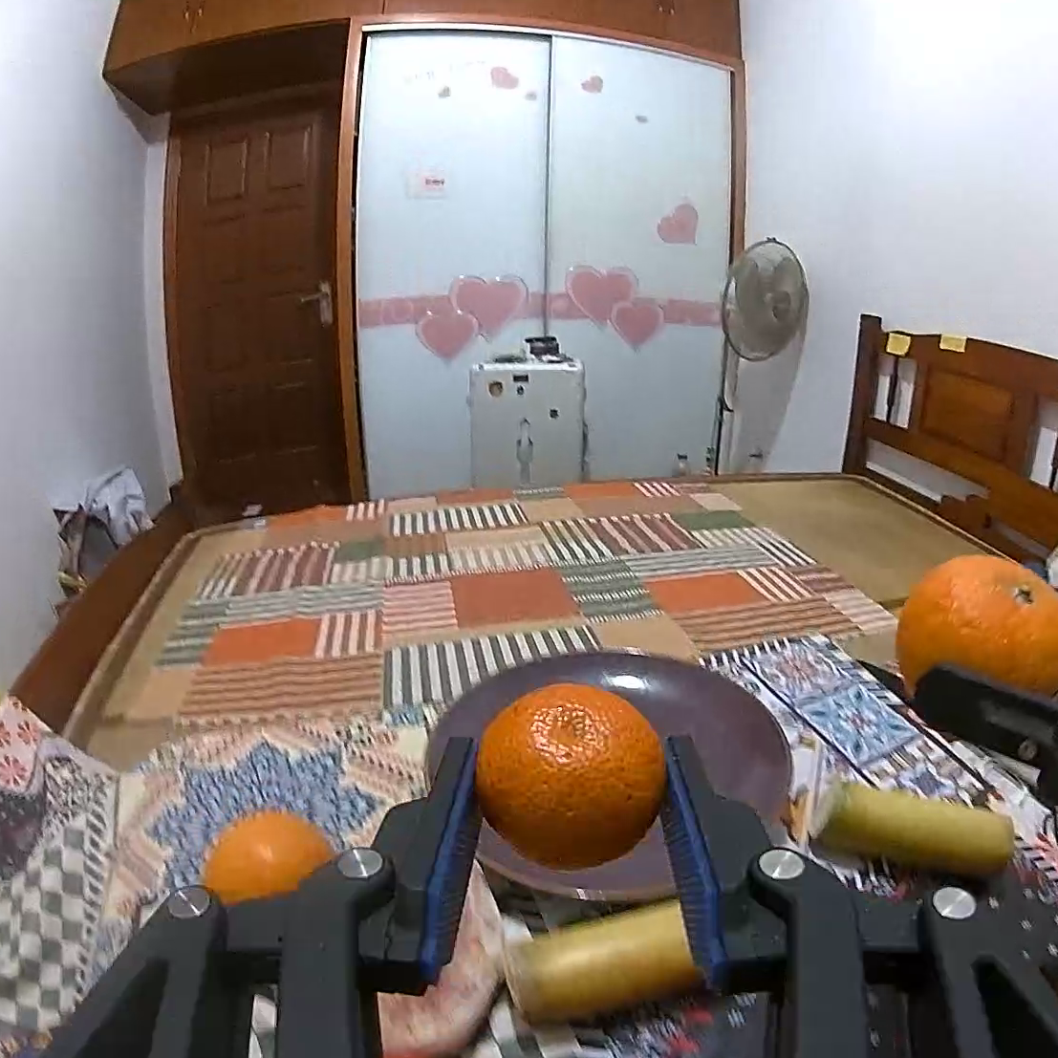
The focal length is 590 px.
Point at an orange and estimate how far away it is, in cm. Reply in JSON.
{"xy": [570, 762], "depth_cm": 9.9}
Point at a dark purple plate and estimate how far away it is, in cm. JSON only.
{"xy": [744, 753], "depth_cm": 31.2}
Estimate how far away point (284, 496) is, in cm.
251.8
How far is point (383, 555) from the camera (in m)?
1.042
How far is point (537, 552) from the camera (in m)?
1.066
